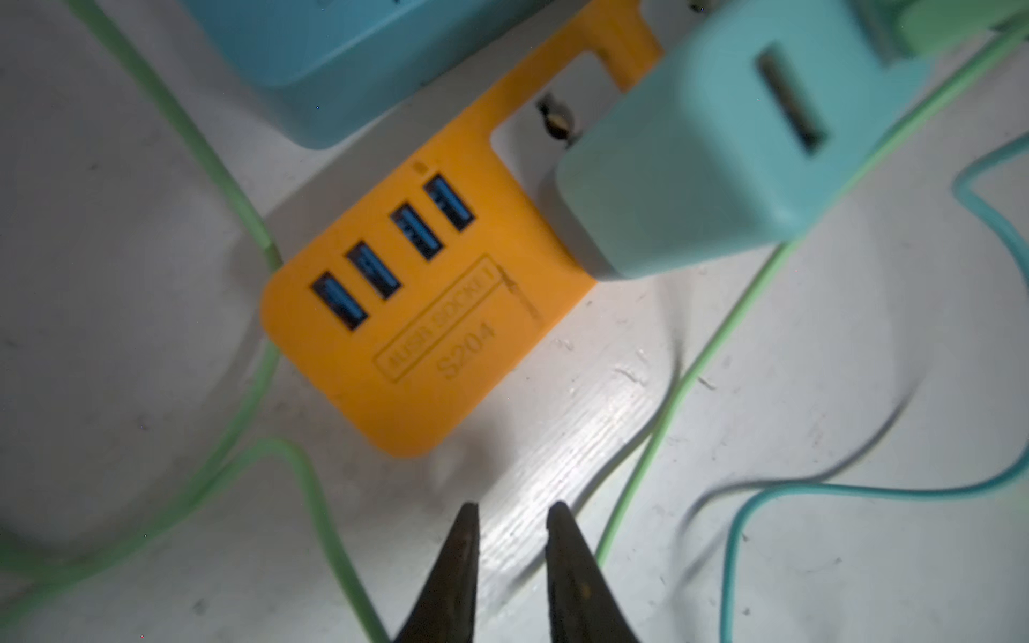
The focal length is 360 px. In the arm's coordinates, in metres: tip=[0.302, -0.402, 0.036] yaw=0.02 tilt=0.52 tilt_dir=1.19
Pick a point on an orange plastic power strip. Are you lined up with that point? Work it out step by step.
Orange plastic power strip: at (405, 358)
Where the gripper would land: (499, 484)
Offset right in the image ≈ -0.026 m
Offset up in the image ≈ 0.042 m
Image right, in the arm's axes = (cos(yaw), sin(yaw)) = (cos(0.02), sin(0.02)) = (1.000, 0.020)
Image up, in the arm's axes = (-sin(yaw), cos(yaw)) = (-0.020, 1.000)
Move = offset right · image right + offset up · image up = -0.026 · (1.000, 0.020) + 0.042 · (-0.020, 1.000) = (-0.027, 0.041) m
Target = tip + move = (0.302, -0.402) + (-0.027, 0.041) = (0.275, -0.361) m
Length of the move = √((-0.027)² + 0.041²) = 0.049 m
Lined up (within 0.02 m)? 0.049 ≥ 0.02, so no
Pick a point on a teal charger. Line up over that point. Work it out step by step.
Teal charger: at (713, 166)
Where the gripper would land: (499, 484)
Offset right in the image ≈ 0.020 m
Offset up in the image ≈ 0.071 m
Image right, in the arm's axes = (cos(yaw), sin(yaw)) = (cos(0.02), sin(0.02)) = (1.000, 0.020)
Image up, in the arm's axes = (-sin(yaw), cos(yaw)) = (-0.020, 1.000)
Move = offset right · image right + offset up · image up = 0.020 · (1.000, 0.020) + 0.071 · (-0.020, 1.000) = (0.019, 0.071) m
Target = tip + move = (0.302, -0.402) + (0.019, 0.071) = (0.321, -0.331) m
Length of the move = √(0.019² + 0.071²) = 0.073 m
Lined up to begin with (within 0.02 m)? 0.073 ≥ 0.02, so no
